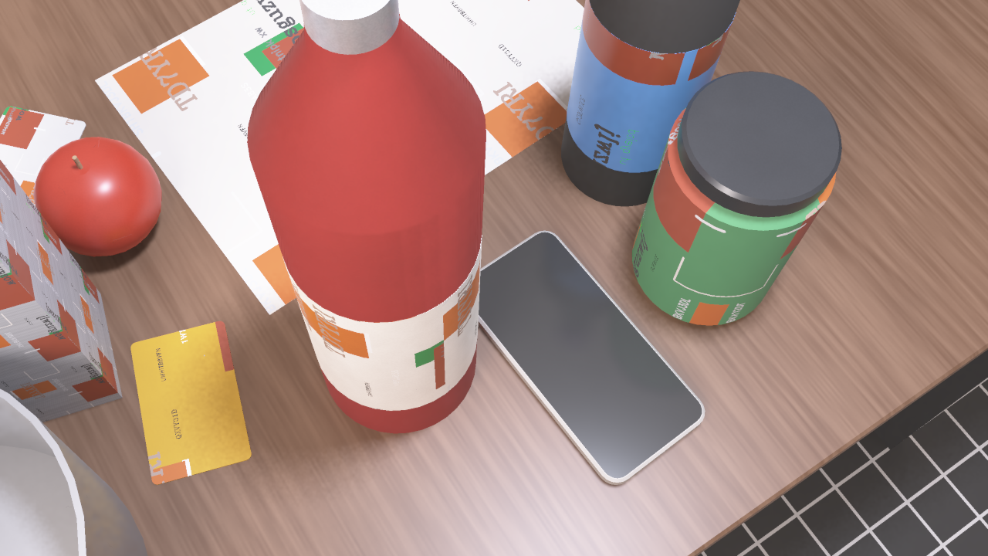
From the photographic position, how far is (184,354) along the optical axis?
22.85 inches

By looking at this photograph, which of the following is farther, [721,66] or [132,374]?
[721,66]

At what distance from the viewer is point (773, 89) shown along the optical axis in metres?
0.502

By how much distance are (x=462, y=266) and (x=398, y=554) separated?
194 millimetres

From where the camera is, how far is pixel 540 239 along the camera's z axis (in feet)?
2.007

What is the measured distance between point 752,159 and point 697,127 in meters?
0.031

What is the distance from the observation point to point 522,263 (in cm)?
60.4

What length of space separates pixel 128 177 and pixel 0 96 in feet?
0.513

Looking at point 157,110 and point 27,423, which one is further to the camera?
point 157,110

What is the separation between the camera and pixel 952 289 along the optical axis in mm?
615

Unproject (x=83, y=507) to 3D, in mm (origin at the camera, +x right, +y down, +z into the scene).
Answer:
(-174, 98, 431)

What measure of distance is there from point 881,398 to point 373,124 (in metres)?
0.382

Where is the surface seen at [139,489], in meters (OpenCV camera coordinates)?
(-0.191, 0.114, 0.547)

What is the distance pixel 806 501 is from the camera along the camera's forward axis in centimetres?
117.1

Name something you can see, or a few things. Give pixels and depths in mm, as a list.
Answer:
- jar (734, 195): 475 mm
- phone (584, 358): 579 mm

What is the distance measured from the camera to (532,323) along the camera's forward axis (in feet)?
1.927

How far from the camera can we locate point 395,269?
38.4 cm

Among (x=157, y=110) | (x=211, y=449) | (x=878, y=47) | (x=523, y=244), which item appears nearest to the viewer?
(x=211, y=449)
